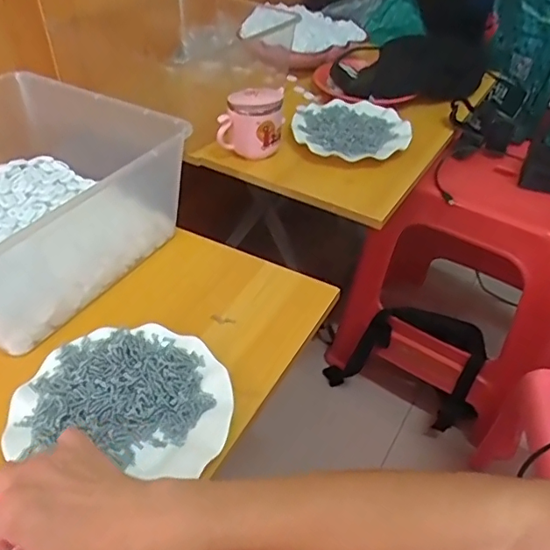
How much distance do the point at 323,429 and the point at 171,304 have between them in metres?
0.548

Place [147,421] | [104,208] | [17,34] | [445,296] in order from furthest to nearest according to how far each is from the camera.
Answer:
[445,296] > [17,34] > [104,208] > [147,421]

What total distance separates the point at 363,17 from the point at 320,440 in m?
0.991

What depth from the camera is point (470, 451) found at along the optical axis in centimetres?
98.0

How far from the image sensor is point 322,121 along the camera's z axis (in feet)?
2.793

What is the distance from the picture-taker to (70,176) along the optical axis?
0.701 m

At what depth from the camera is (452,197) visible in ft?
2.628

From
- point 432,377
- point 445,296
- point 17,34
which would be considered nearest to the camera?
point 17,34

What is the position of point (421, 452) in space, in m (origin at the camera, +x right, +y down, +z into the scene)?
(0.272, 0.329, 1.002)

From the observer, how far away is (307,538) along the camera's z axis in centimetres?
32.1

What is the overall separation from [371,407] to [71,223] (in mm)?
711

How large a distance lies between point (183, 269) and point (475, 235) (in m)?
0.448

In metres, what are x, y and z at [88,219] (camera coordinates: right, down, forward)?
(-0.219, -0.065, 0.634)

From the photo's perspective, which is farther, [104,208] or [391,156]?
[391,156]

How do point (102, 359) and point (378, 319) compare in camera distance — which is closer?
point (102, 359)

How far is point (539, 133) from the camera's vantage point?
1.028 m

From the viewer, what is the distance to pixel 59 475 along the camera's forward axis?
1.107ft

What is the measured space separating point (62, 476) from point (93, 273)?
0.910ft

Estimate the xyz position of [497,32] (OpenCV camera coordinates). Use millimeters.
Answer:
(491, -534, 1192)

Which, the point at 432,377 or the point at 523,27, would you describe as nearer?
the point at 432,377

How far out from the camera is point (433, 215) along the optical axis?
82.3 cm

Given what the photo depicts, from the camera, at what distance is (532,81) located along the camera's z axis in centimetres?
116.2

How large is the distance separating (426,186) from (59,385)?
59.0 cm
